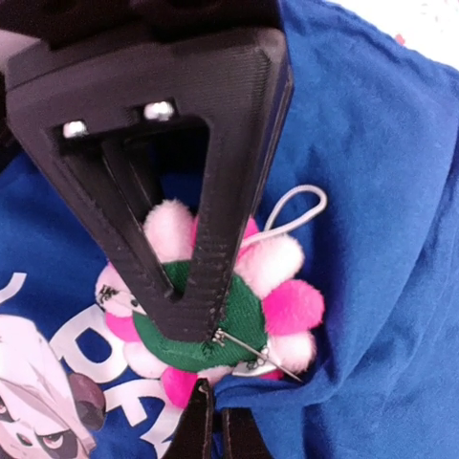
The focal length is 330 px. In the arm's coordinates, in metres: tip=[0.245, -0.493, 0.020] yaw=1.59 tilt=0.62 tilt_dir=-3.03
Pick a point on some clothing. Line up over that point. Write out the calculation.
Clothing: at (415, 248)
Where the gripper would land: (217, 393)
Error right in the picture: about 0.069 m
Error up in the picture: about 0.045 m
Picture right, in the arm's axes = (cos(yaw), sin(yaw)) = (cos(1.59), sin(1.59)) = (-0.019, 1.000)
Picture up, in the arm's axes = (-sin(yaw), cos(yaw)) = (-1.000, -0.019)
Move = error right * picture right + error up * picture up = 0.069 * (-0.019, 1.000) + 0.045 * (-1.000, -0.019) = (-0.046, 0.068) m
Goal = tip + move = (0.245, -0.493) + (-0.046, 0.068) = (0.199, -0.425) m
Length of the move = sqrt((-0.046)^2 + 0.068^2) = 0.082 m
Lined up before the move (within 0.02 m)? 0.082 >= 0.02, so no
